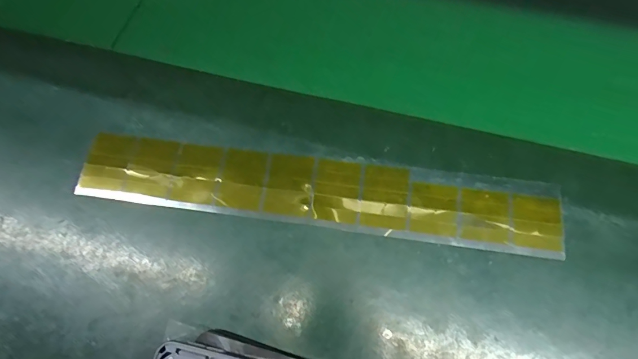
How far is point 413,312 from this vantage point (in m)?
0.214

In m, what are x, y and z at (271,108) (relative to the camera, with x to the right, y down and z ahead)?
(-0.034, -0.051, 0.260)

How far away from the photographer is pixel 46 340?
0.712ft

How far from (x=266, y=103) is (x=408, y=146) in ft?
0.349

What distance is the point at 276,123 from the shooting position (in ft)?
0.841

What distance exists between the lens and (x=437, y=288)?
0.720ft

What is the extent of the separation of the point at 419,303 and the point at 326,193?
0.089m

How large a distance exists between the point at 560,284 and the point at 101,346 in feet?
0.911

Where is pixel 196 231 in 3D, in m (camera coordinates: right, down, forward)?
(-0.079, 0.033, 0.233)

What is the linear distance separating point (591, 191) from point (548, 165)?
30 mm

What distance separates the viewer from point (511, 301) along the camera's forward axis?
0.215 meters

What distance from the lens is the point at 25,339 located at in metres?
0.217

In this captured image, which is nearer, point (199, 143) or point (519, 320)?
point (519, 320)

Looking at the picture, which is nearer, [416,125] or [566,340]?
[566,340]

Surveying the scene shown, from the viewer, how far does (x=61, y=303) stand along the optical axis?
224 mm

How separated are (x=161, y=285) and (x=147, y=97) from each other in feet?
0.455

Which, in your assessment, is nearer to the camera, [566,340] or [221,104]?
[566,340]

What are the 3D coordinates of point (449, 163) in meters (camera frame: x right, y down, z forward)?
(0.089, -0.011, 0.246)

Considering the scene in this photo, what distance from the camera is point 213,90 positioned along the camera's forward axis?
0.271 m

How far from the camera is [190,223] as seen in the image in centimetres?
23.5

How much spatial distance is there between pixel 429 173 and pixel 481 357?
0.114m
